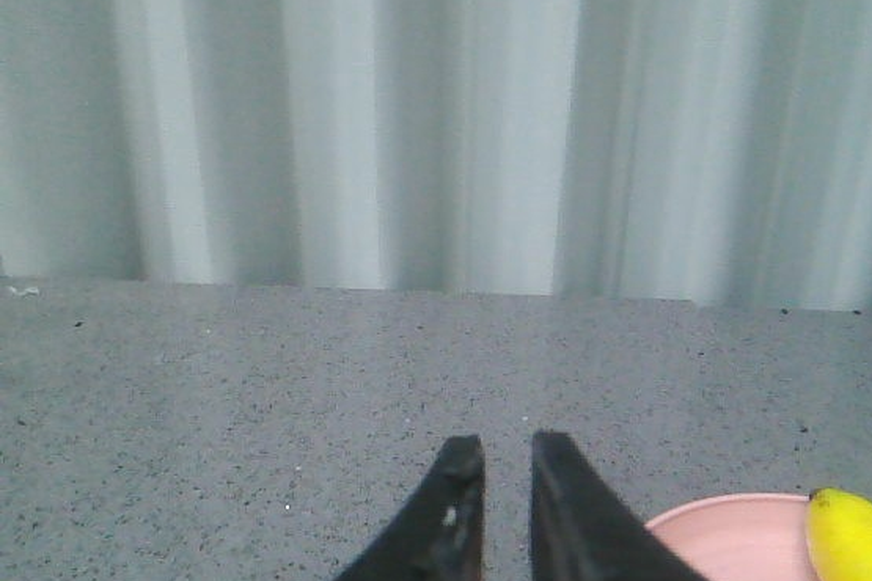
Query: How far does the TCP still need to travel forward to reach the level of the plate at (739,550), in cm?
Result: ~20.2 centimeters
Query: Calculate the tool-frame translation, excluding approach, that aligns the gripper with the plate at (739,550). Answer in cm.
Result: 11.3 centimeters right, 16.2 centimeters down
